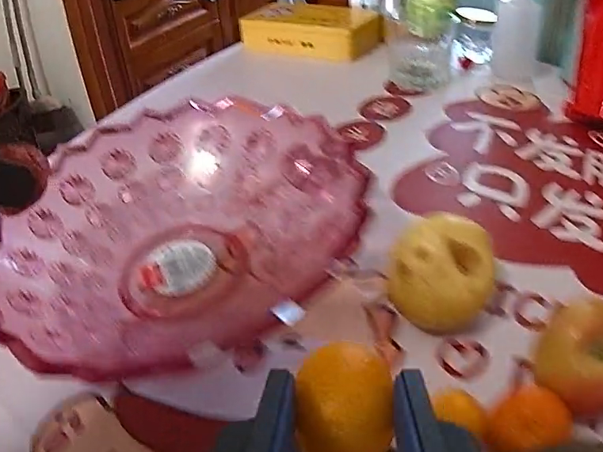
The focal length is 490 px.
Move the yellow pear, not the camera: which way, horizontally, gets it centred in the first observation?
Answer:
Left
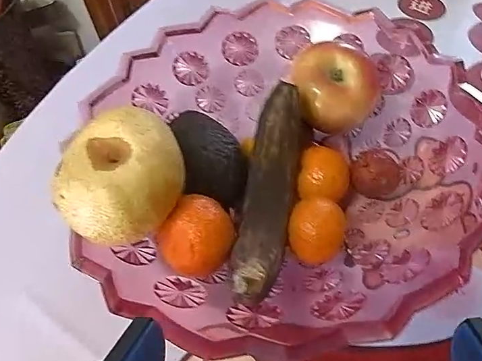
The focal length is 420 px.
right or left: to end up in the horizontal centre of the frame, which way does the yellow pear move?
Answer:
Right
